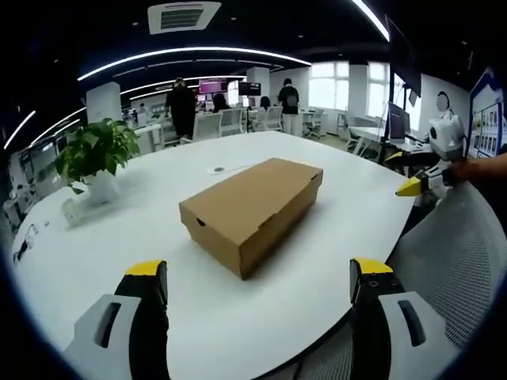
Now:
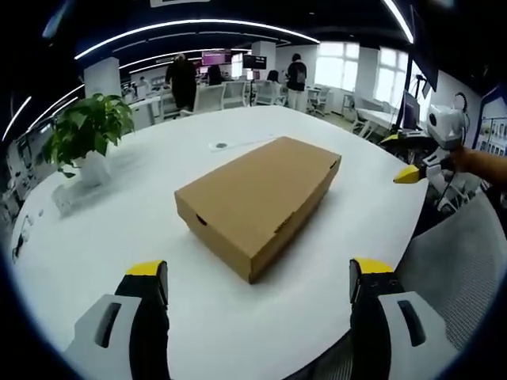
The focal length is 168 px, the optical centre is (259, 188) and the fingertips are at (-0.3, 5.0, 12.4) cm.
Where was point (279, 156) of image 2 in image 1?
[268, 173]
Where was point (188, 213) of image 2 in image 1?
[190, 218]
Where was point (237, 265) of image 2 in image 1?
[230, 260]
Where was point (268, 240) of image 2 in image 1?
[253, 232]
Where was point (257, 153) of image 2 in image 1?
[249, 171]
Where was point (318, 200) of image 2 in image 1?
[304, 208]
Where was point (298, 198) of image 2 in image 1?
[280, 202]
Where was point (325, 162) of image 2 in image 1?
[307, 175]
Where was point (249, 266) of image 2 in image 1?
[238, 256]
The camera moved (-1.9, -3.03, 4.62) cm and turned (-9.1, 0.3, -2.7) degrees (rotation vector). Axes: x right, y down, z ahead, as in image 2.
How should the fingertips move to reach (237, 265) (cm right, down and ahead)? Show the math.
In image 1: (230, 260)
Lens distortion: small
With the camera's turn undone = (230, 260) rotated by (9.1, -0.3, 2.7) degrees = (228, 229)
Disparity in y = 229 - 265 = -36 px
Pixels from centre = 229 - 188 = 41 px
Depth = (focal length * move down - pixels from centre * move ahead) / disparity = (168 * (-3.03) - 41 * 4.62) / (-36) = (-509.04 - 189.42) / (-36) = -698.46 / (-36) = 19.4 cm
Right of the camera: about -2.8 cm
Down from the camera: about 9.7 cm
From the fingertips = (right, down, depth) - fingertips = (-2.8, 9.7, 19.4) - (-0.3, 5.0, 12.4) = (-2.5, 4.7, 7.0) cm
Between the fingers? no
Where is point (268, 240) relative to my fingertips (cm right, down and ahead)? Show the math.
In image 1: (253, 232)
Lens distortion: small
With the camera's turn undone = (253, 232) rotated by (9.1, -0.3, 2.7) degrees = (251, 204)
Disparity in y = 204 - 240 = -36 px
Pixels from centre = 204 - 188 = 16 px
Depth = (focal length * move down - pixels from centre * move ahead) / disparity = (168 * (-3.03) - 16 * 4.62) / (-36) = (-509.04 - 73.92) / (-36) = -582.96 / (-36) = 16.2 cm
Right of the camera: about 0.9 cm
Down from the camera: about 5.2 cm
From the fingertips = (right, down, depth) - fingertips = (0.9, 5.2, 16.2) - (-0.3, 5.0, 12.4) = (1.2, 0.2, 3.8) cm
Between the fingers? no
